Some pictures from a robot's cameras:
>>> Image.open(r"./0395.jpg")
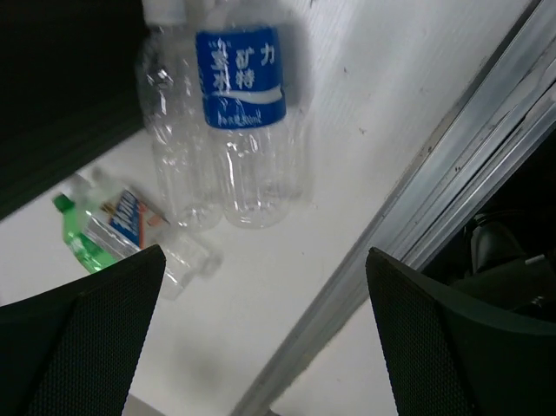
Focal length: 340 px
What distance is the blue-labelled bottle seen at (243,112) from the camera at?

253 mm, roughly.

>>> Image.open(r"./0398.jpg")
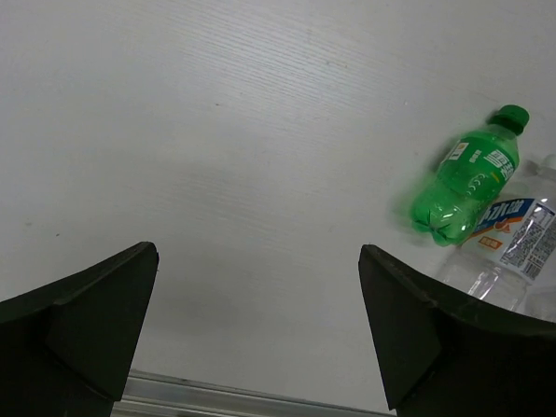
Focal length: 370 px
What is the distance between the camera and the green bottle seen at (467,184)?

344 mm, roughly.

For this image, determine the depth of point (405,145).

Depth: 386 mm.

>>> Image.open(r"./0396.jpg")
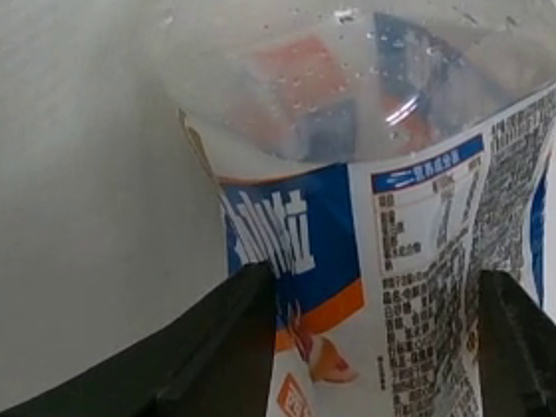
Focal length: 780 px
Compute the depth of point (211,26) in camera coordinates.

Around 127 mm.

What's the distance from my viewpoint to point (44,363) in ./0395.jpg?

Close to 74 mm.

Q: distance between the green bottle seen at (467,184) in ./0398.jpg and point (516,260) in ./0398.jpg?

That's roughly 92 mm.

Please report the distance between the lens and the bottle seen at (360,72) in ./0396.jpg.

That's 117 mm.

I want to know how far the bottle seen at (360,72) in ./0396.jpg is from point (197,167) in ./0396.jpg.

About 67 mm, straight-line.

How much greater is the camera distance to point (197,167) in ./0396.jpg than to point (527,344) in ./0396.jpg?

Close to 77 mm.

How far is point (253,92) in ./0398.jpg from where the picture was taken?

355 mm.

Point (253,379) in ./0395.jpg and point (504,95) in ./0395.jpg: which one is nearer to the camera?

Point (504,95) in ./0395.jpg is closest.

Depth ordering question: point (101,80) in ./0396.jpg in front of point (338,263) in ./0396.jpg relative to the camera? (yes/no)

No.

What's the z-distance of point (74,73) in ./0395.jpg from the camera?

Its depth is about 237 mm.

